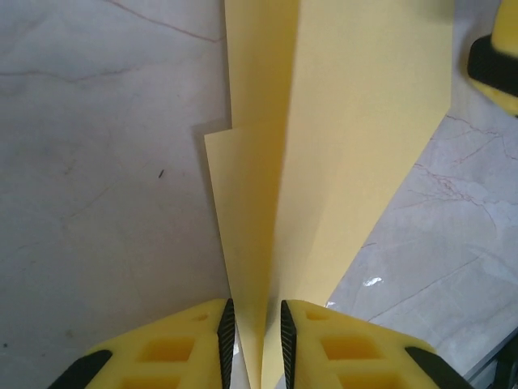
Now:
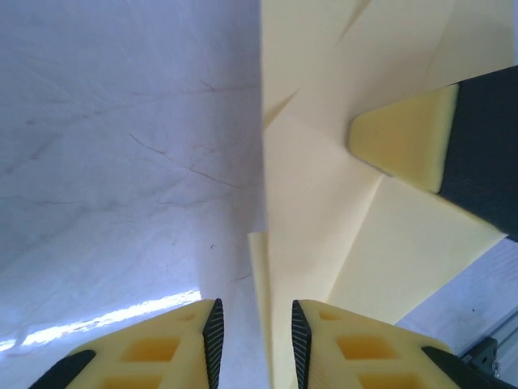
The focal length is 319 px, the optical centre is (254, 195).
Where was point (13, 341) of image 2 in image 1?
out of view
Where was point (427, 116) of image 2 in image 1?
out of view
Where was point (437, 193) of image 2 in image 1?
moved
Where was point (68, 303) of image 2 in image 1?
out of view
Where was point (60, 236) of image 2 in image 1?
out of view
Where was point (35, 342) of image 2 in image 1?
out of view
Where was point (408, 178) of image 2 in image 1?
moved
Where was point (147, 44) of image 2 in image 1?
out of view
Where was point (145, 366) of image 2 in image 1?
on the gripper
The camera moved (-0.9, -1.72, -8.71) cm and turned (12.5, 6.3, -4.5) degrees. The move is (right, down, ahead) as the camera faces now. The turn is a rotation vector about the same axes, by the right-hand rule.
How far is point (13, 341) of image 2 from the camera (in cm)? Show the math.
In image 1: out of view, so can't triangulate
Depth ~ 11.5 cm
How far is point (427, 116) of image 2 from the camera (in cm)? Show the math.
In image 1: out of view, so can't triangulate
Depth ~ 10.3 cm
